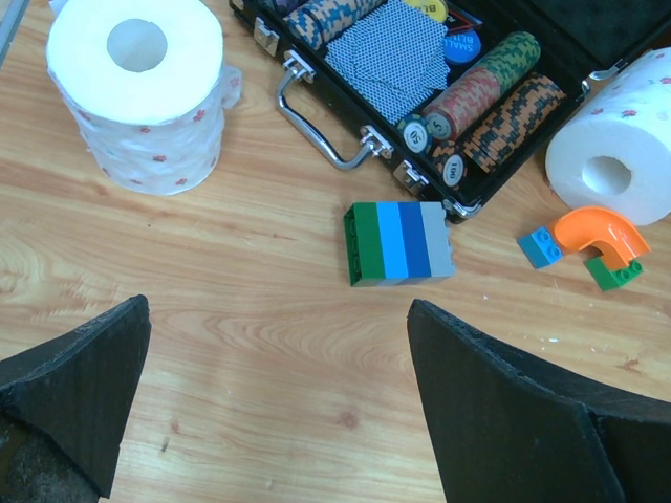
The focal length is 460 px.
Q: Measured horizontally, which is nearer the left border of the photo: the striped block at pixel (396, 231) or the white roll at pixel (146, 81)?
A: The white roll.
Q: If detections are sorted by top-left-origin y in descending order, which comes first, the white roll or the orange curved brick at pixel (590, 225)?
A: The orange curved brick.
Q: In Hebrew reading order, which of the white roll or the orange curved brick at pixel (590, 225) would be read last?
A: The white roll.
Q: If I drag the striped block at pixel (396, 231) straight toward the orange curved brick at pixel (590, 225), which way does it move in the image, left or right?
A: Right.
